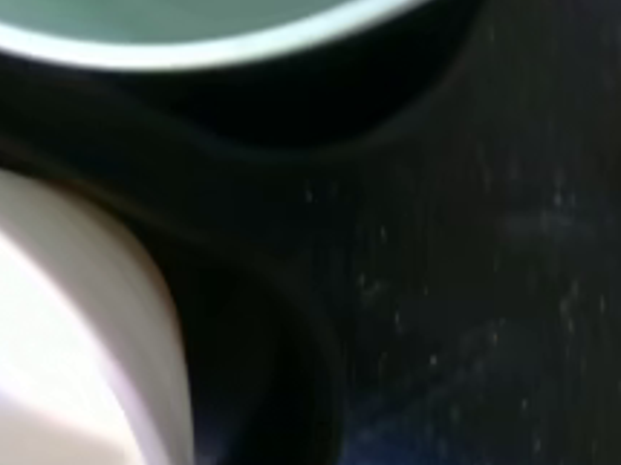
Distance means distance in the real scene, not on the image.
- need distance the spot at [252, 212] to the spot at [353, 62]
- 0.026 m.
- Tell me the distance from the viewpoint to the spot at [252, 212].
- 0.148 m.
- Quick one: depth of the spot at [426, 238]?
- 0.149 m.
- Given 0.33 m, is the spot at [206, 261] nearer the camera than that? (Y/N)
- Y.
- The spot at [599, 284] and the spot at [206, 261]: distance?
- 0.058 m.
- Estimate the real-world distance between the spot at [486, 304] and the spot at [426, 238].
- 0.014 m.
